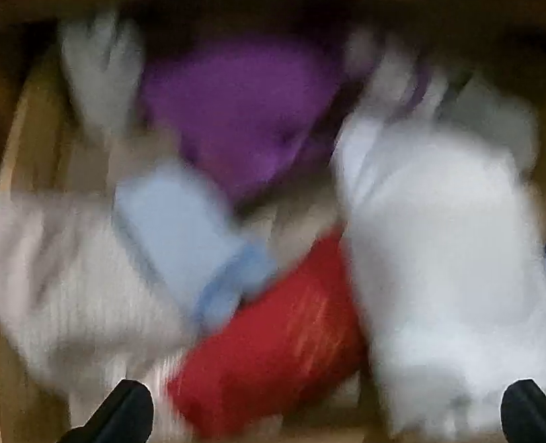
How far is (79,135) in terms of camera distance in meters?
0.326

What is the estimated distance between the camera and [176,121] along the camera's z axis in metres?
0.265

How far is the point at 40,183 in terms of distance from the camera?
0.278 m

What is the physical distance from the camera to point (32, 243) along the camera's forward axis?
214mm

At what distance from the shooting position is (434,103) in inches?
9.87

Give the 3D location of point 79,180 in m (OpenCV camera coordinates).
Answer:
(-0.162, -0.037, 0.319)

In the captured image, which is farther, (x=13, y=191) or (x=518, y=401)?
(x=13, y=191)

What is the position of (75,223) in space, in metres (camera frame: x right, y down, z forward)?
(-0.124, -0.002, 0.240)

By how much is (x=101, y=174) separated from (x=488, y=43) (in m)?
0.307

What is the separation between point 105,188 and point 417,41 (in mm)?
257

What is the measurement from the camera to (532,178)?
0.263m

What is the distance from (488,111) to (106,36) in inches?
10.08

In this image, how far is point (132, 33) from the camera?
241mm

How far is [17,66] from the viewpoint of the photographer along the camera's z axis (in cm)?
24.4

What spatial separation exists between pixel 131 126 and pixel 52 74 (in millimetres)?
83

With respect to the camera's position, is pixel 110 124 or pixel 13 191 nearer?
pixel 13 191

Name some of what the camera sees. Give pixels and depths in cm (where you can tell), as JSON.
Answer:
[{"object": "beige knit", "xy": [75, 278]}, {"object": "open wooden drawer", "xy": [21, 144], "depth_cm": 25.3}]
